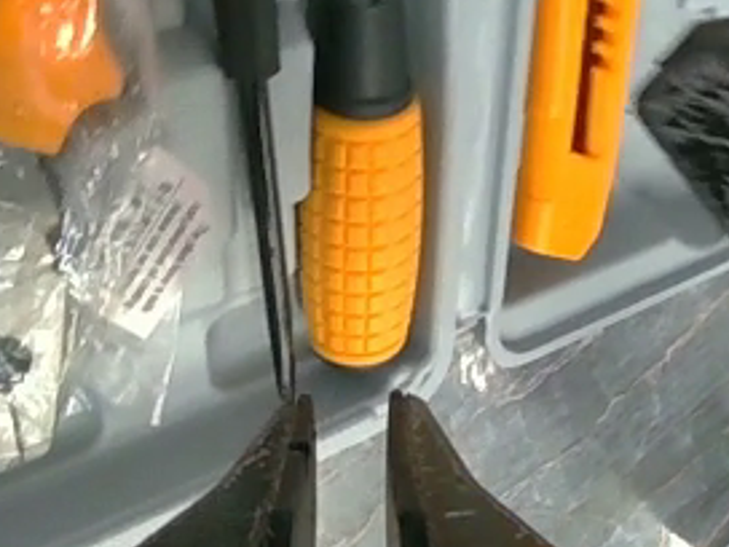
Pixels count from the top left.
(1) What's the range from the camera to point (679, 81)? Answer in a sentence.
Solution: From the viewpoint of this photo, point (679, 81) is 10.3 centimetres away.
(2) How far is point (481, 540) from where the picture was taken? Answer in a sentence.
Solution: The estimated depth of point (481, 540) from the camera is 9.2 centimetres.
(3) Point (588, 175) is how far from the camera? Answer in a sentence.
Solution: In this image, the depth of point (588, 175) is roughly 20.5 centimetres.
